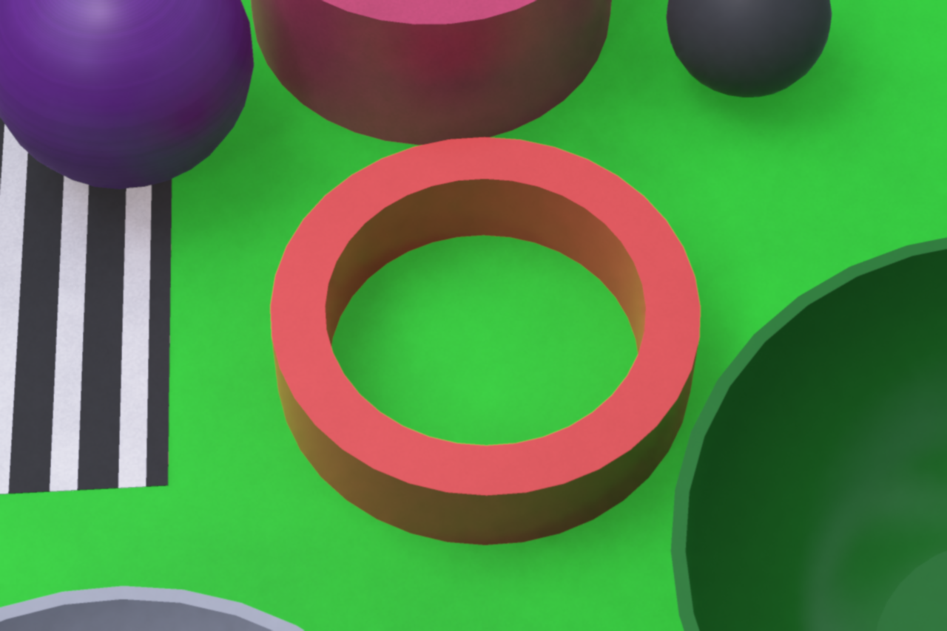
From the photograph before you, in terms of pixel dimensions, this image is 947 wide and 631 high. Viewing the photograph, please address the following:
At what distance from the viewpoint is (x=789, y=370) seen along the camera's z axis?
1.652ft

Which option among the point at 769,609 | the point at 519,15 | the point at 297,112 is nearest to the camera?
the point at 769,609

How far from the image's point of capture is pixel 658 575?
524 millimetres

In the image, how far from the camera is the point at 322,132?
0.596 m

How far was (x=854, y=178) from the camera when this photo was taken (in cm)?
58.8

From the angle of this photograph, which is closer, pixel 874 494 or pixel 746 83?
pixel 874 494

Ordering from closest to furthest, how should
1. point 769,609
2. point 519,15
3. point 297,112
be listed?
point 769,609 → point 519,15 → point 297,112

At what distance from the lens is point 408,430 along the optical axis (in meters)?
0.518

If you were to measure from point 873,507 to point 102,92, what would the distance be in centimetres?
20.5

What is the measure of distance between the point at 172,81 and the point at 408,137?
0.077 m

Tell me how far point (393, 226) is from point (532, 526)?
87mm

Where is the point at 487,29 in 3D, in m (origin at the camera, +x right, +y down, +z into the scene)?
(0.003, -0.070, 0.558)

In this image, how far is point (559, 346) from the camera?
559 millimetres

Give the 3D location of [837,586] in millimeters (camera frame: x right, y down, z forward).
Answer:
(83, 62, 516)

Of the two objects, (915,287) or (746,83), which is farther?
(746,83)

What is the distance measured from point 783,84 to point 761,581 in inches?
5.74

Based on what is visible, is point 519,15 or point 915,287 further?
point 519,15

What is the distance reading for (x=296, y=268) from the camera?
0.542m

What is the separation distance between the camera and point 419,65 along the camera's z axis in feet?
1.859

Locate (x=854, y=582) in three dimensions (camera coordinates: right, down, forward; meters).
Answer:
(0.087, 0.061, 0.517)

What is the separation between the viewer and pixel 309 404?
0.521 meters

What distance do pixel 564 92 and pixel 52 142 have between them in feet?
0.451

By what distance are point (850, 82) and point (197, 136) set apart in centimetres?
17.8
